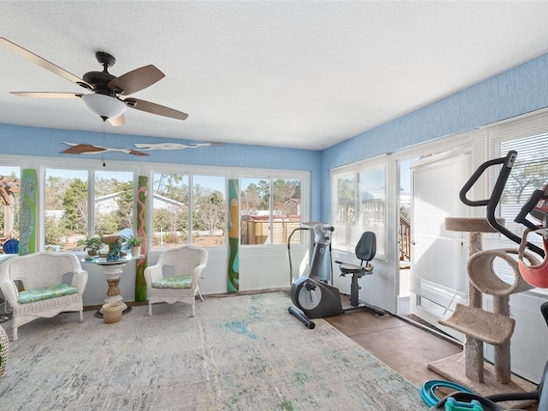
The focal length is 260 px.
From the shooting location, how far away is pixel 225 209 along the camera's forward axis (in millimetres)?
4442

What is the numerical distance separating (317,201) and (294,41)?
3.47 metres

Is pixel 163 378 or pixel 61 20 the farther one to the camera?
pixel 163 378

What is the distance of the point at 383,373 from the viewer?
2181 mm

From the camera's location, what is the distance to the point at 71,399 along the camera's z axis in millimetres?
1807

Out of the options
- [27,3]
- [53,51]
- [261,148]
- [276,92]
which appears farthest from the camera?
[261,148]

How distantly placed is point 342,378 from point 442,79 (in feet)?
8.81

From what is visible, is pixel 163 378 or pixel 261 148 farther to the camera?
pixel 261 148

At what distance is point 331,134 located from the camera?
401 cm

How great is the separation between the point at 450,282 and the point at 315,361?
1.71 metres

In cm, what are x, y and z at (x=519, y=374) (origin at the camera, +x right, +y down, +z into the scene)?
(198, 137, 218)

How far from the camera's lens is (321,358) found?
7.84 feet

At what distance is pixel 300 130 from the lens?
12.5ft

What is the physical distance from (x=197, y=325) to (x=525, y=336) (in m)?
3.08

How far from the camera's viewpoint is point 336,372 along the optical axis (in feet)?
7.15

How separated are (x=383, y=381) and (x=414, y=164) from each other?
244 centimetres

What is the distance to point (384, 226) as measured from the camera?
361 centimetres

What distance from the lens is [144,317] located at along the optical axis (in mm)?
3241

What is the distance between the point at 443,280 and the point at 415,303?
63 cm

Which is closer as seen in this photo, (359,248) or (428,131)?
(428,131)

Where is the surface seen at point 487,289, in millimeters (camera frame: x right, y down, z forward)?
(1545, 612, 1941)

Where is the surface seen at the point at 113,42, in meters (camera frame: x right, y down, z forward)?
(-1.11, -1.12, 1.76)

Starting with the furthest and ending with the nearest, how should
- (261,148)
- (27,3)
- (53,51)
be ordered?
1. (261,148)
2. (53,51)
3. (27,3)
